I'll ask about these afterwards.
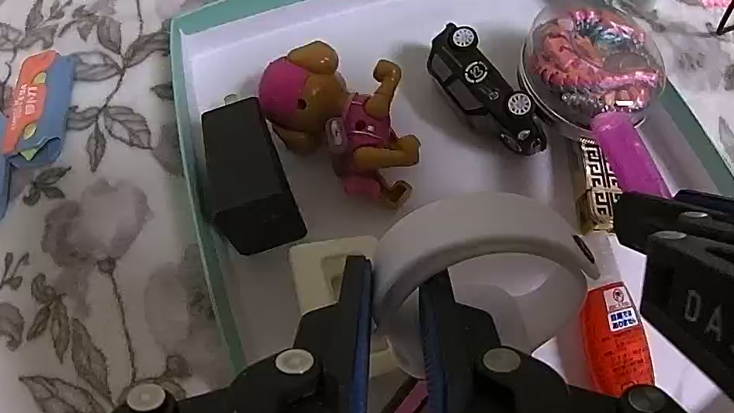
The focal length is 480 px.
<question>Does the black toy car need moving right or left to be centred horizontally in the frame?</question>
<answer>left</answer>
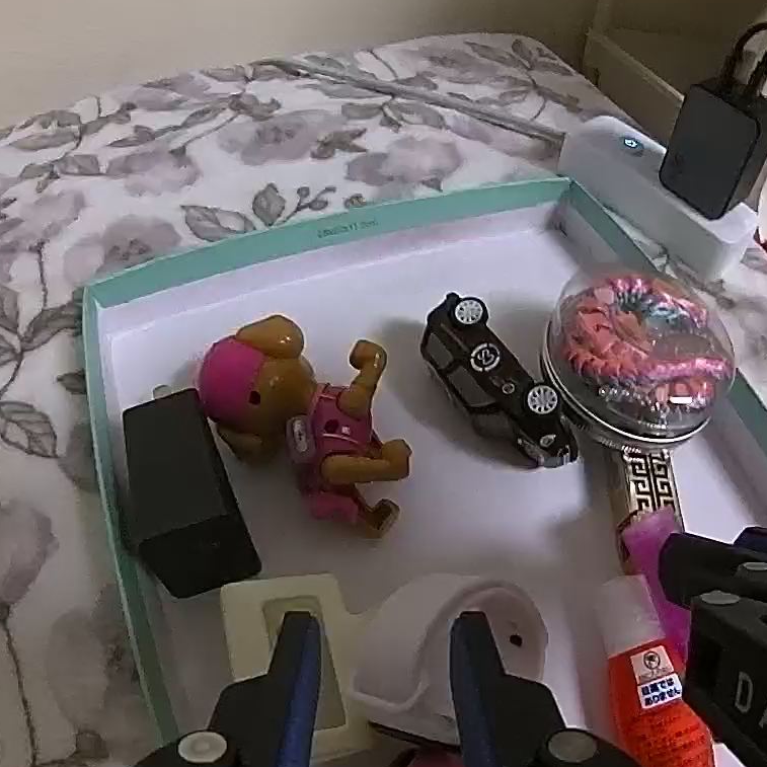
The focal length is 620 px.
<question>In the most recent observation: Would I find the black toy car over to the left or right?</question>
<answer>right</answer>
